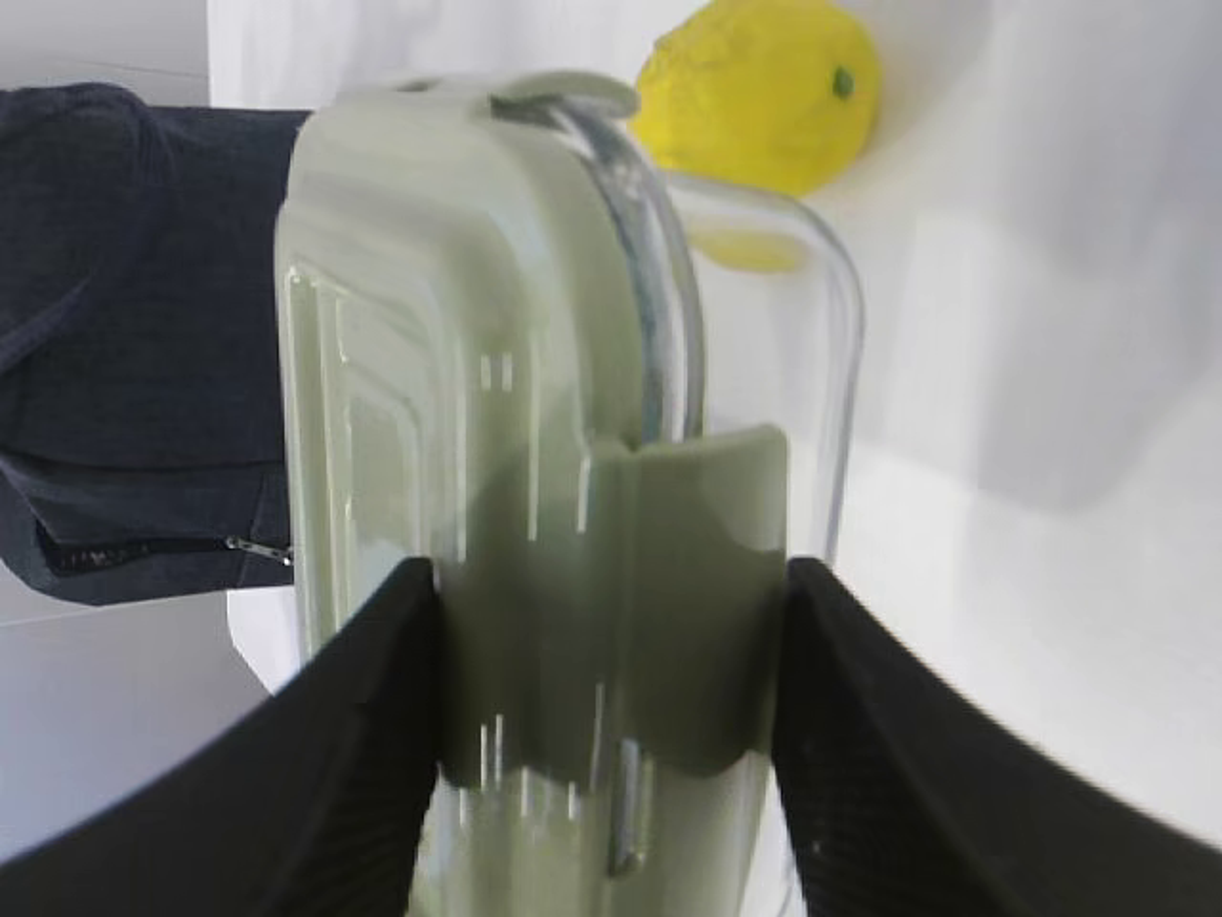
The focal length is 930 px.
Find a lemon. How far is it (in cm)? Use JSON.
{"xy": [757, 90], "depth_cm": 20.9}
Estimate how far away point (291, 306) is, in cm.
15.3
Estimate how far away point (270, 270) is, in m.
0.425
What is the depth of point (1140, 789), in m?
0.180
